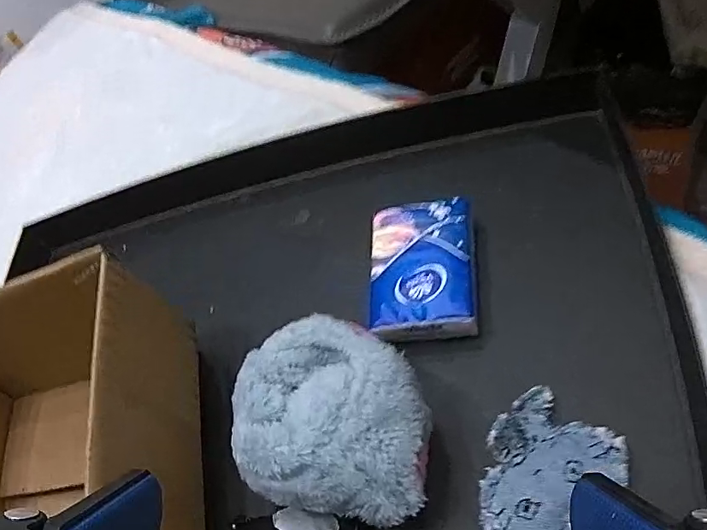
Q1. If you crop this photo a little at a time from the top edge, which of the fluffy blue-grey plush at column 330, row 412 or the blue tissue pack gets cut off first?
A1. the blue tissue pack

Q2. A graduated filter darkens the photo progressively toward its bottom edge. Which of the fluffy blue-grey plush or the blue tissue pack gets darkened more?
A2. the fluffy blue-grey plush

